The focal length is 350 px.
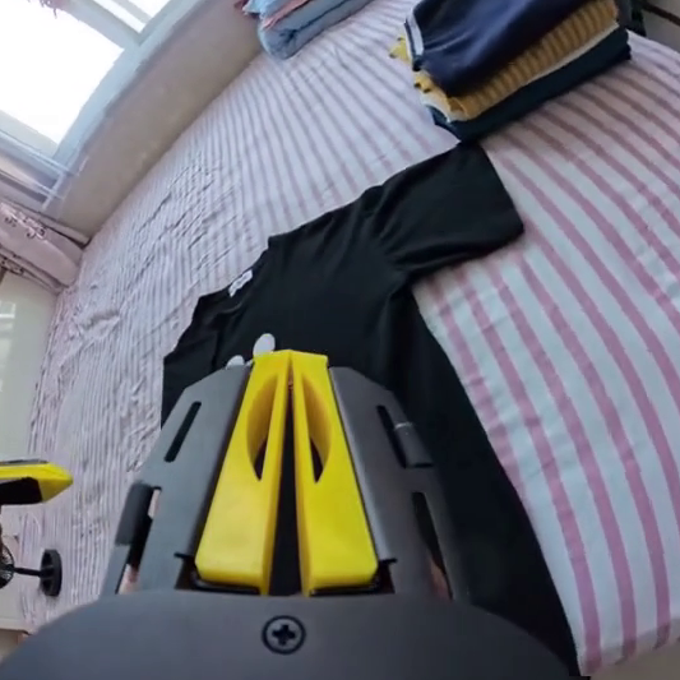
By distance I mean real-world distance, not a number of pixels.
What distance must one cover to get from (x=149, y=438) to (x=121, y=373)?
10.11 inches

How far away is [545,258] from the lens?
1.008 feet

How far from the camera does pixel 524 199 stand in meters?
0.337

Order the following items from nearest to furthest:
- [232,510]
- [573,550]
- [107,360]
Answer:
[232,510] → [573,550] → [107,360]

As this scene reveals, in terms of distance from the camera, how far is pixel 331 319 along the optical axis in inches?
16.87

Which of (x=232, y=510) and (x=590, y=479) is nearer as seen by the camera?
(x=232, y=510)

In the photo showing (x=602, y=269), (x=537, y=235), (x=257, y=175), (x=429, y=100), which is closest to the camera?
(x=602, y=269)

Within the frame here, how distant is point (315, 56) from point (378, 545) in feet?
3.377

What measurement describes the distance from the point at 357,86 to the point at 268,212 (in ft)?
1.044

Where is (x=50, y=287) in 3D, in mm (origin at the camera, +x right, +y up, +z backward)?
(-1443, 284, -1398)

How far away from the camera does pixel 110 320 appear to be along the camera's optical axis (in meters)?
0.914

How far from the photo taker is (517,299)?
0.312 m

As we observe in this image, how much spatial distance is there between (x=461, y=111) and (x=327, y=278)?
266 millimetres

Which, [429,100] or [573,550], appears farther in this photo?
[429,100]

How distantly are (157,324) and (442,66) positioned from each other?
2.312 feet

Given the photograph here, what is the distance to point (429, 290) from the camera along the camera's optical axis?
1.218 ft

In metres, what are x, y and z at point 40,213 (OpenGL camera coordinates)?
(-1.423, 0.641, -1.264)

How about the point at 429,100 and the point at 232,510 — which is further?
the point at 429,100

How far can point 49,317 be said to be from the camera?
135.9 centimetres

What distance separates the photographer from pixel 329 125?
1.984 ft

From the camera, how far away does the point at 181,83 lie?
111.2 centimetres

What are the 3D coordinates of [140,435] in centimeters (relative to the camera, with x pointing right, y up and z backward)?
(-38.3, -18.6, -60.3)

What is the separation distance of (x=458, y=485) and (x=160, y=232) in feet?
3.201
